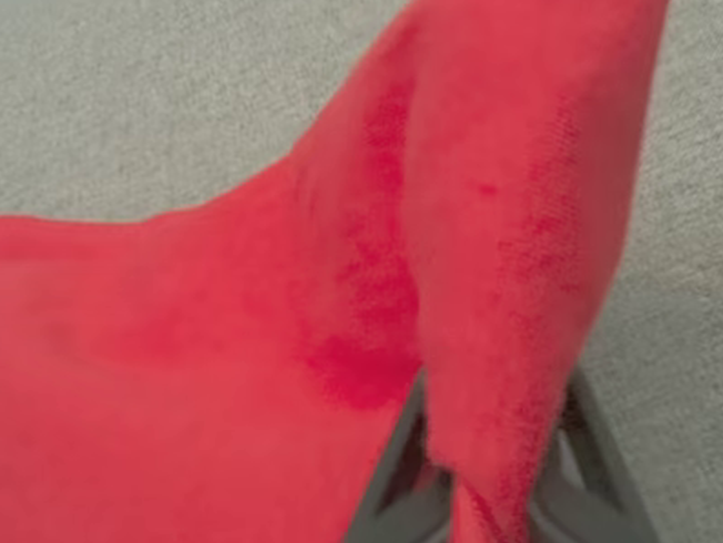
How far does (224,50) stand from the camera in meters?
0.260

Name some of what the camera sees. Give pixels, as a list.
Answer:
- red cloth (28,472)

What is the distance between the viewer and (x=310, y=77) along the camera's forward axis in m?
0.232

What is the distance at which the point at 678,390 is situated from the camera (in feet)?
0.459

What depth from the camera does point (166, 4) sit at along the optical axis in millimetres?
296

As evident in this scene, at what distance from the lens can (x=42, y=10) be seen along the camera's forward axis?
1.141 feet

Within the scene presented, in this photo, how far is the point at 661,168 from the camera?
0.547ft
